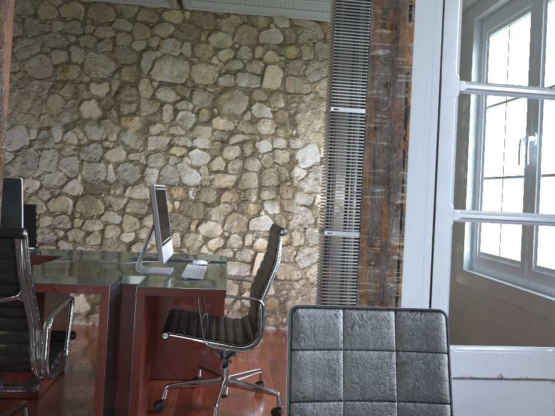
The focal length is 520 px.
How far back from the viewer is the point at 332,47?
5.48 feet

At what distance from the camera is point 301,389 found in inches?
52.2

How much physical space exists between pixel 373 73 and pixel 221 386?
1.91 meters

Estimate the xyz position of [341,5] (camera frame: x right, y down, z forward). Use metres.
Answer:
(0.21, -0.65, 1.65)

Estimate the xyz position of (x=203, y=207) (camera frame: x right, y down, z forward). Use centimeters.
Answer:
(-65, 0, 459)

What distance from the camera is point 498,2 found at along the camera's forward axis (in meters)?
1.73

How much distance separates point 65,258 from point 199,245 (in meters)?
1.48

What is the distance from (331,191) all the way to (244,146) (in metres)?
3.00

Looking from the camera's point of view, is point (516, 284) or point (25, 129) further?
point (25, 129)

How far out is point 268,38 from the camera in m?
4.59

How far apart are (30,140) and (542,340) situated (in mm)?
4130

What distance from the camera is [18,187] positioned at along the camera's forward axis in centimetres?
333

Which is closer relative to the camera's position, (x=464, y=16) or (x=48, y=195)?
(x=464, y=16)

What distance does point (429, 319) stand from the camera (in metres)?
1.40

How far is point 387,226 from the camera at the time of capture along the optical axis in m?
1.70

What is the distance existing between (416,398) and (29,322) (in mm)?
1535

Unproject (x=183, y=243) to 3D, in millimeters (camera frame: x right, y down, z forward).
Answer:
(-816, 304, 4578)

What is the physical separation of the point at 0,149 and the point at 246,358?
102 inches

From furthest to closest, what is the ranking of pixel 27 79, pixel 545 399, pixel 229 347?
pixel 27 79 > pixel 229 347 > pixel 545 399

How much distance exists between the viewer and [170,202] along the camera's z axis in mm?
4554

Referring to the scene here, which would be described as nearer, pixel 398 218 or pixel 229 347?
pixel 398 218

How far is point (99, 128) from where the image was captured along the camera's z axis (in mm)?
4475

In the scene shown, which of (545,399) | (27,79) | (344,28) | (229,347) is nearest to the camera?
(344,28)
